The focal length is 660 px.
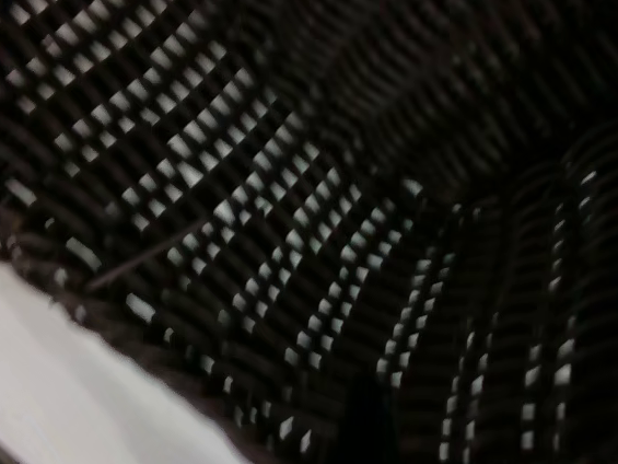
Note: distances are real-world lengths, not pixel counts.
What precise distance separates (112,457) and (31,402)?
103 mm

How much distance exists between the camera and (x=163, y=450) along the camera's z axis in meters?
0.549

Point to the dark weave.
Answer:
(289, 211)

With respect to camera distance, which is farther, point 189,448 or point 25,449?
point 25,449

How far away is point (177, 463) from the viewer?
0.550 m

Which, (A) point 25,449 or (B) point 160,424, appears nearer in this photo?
(B) point 160,424

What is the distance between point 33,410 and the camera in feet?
2.225

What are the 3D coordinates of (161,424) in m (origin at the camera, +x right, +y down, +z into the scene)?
(-0.114, 0.148, 0.514)

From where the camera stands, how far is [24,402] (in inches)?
26.60

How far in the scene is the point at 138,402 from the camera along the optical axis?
512 millimetres

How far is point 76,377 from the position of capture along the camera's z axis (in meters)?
0.552

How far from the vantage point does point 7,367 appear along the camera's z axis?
63.6cm

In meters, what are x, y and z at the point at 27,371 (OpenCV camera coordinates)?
(-0.256, 0.127, 0.609)

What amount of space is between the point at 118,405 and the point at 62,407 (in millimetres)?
111

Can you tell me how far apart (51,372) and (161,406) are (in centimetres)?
14.1

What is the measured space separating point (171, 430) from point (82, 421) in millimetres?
148

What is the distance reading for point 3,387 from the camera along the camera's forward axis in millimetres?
688
